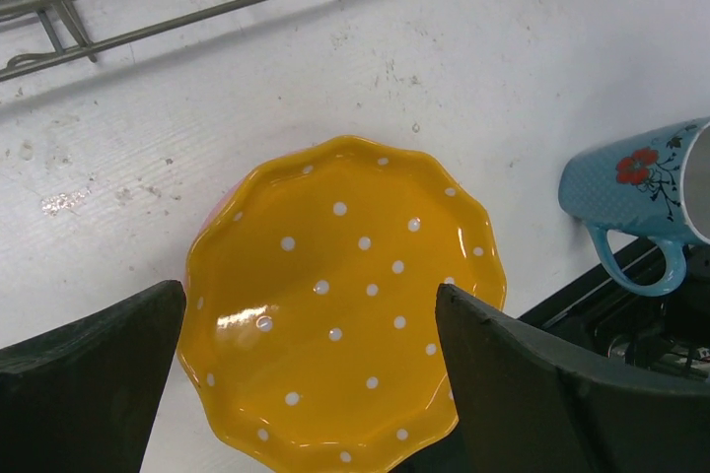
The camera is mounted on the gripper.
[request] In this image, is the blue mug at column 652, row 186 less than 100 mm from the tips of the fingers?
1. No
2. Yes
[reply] 1
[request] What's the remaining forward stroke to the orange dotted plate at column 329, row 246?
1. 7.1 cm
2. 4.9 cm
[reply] 1
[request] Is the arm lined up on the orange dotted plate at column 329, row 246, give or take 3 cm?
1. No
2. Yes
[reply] 1
